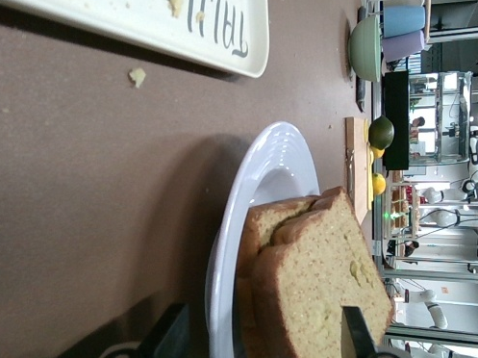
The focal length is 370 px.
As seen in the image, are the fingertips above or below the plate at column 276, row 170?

Below

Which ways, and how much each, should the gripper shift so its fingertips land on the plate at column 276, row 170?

0.2 cm right; 7.0 cm up; 9.6 cm forward

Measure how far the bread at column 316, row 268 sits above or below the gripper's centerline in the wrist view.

1.1 cm up

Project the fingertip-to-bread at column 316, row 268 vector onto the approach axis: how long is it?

6.3 cm

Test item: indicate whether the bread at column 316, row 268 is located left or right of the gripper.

Right

